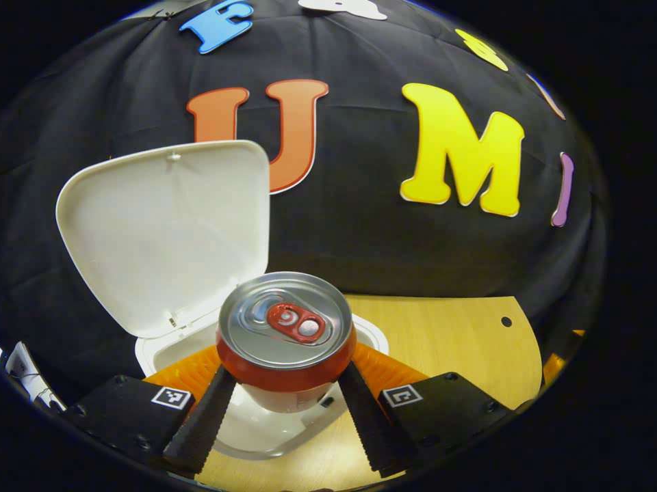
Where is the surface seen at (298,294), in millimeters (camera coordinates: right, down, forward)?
(-13, 25, 96)

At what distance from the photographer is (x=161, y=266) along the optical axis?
0.488 feet

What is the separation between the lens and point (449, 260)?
497 millimetres

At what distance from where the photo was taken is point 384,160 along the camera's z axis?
38.4cm

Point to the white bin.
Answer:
(265,427)

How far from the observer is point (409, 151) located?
368 millimetres

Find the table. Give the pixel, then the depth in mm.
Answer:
[456, 342], 465 mm

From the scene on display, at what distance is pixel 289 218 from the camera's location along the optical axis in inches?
18.02

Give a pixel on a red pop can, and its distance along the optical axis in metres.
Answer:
(285, 335), 0.078 metres

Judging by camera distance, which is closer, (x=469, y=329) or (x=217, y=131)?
(x=217, y=131)

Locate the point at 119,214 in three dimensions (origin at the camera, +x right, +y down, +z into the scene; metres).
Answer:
(-0.144, -0.027, 0.099)

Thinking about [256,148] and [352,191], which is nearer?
[256,148]

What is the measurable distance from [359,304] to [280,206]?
1.231ft

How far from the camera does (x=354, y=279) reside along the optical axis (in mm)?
566

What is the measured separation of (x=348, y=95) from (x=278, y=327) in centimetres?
45.4

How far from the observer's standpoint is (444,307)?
0.584 m

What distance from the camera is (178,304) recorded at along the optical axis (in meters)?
0.173

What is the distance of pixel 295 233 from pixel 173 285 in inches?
12.95

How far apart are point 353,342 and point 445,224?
1.434ft

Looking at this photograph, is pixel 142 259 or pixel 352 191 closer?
pixel 142 259
